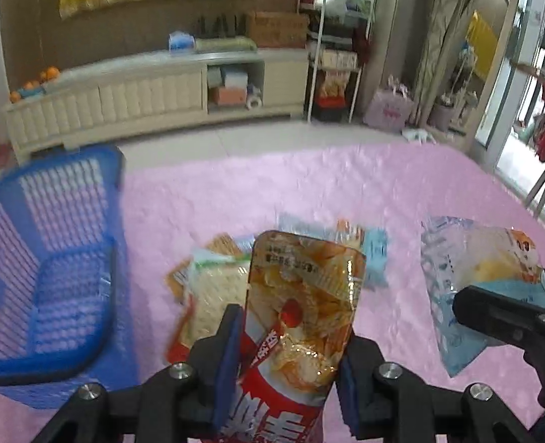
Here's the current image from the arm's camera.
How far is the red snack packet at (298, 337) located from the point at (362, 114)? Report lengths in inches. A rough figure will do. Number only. 77
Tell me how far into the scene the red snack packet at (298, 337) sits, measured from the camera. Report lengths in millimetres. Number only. 91
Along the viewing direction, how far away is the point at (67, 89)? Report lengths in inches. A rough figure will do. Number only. 46
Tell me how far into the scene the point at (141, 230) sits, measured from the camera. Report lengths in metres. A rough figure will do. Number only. 0.40
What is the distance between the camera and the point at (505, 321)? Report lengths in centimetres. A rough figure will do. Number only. 9
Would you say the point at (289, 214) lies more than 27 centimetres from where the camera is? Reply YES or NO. YES
